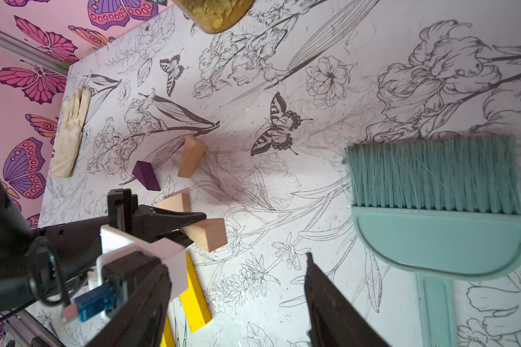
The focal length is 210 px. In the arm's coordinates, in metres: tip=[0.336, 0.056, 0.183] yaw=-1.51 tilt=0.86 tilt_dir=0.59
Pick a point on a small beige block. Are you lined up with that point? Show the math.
Small beige block: pixel (194, 148)
Spot straight below the gripper: (314, 239)
Error right in the picture ≈ -0.162 m
Error up in the picture ≈ 0.119 m
Picture right, in the arm's axes = (cos(yaw), sin(yaw)) = (cos(-1.51), sin(-1.51)) = (0.061, -0.998)
Picture up, in the arm's axes = (-sin(yaw), cos(yaw)) = (0.998, 0.061)
Move = error right · picture right + error up · picture up = -0.162 · (0.061, -0.998) + 0.119 · (0.998, 0.061) = (0.109, 0.169) m
Target = tip + move = (0.336, 0.056) + (0.109, 0.169) = (0.445, 0.225) m
Length of the move = √(0.109² + 0.169²) = 0.201 m
Lined up (within 0.02 m)? 0.201 ≥ 0.02, so no
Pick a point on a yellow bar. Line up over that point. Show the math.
Yellow bar: pixel (198, 315)
Spot straight below the gripper: (314, 239)
Error right in the picture ≈ -0.156 m
Error up in the picture ≈ -0.099 m
Picture right, in the arm's axes = (cos(yaw), sin(yaw)) = (cos(-1.51), sin(-1.51)) = (0.061, -0.998)
Picture up, in the arm's axes = (-sin(yaw), cos(yaw)) = (0.998, 0.061)
Move = error right · picture right + error up · picture up = -0.156 · (0.061, -0.998) + (-0.099) · (0.998, 0.061) = (-0.108, 0.150) m
Target = tip + move = (0.336, 0.056) + (-0.108, 0.150) = (0.228, 0.206) m
Length of the move = √((-0.108)² + 0.150²) = 0.185 m
Already lined up (within 0.02 m)? 0.185 ≥ 0.02, so no
